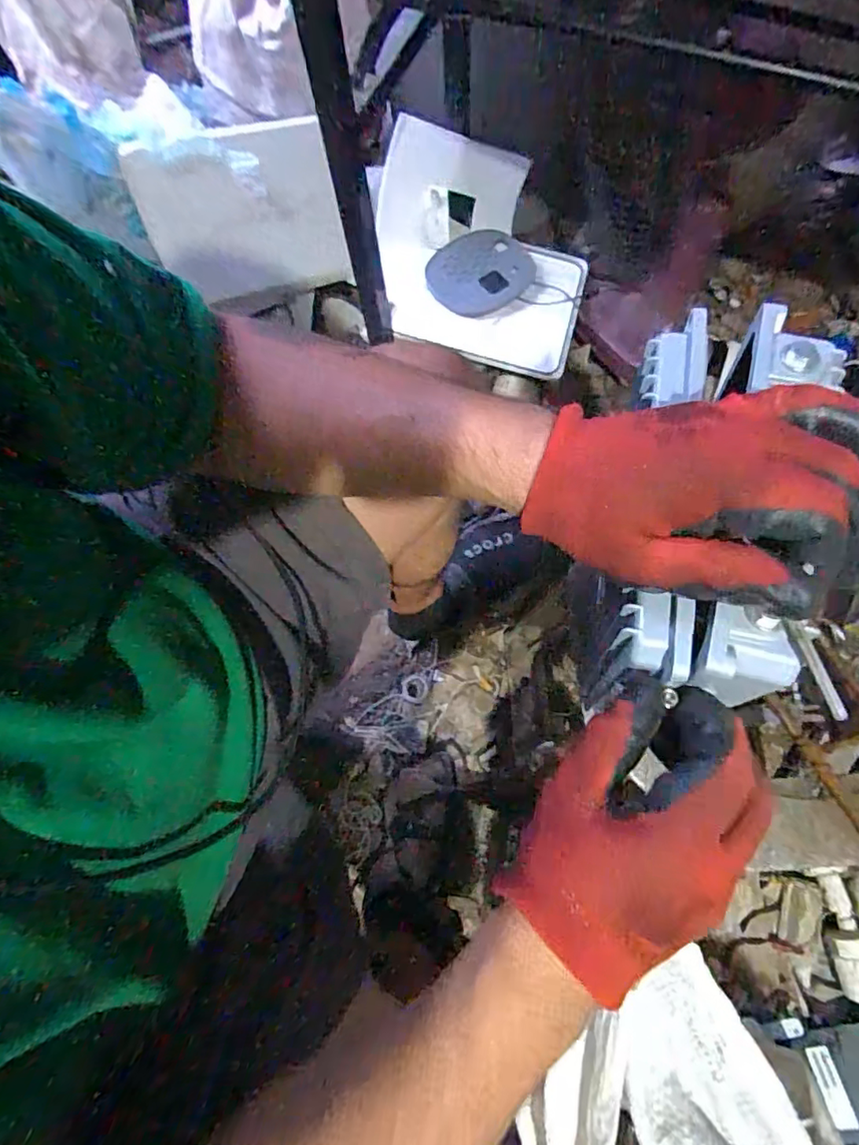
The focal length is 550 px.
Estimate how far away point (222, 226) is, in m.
0.786
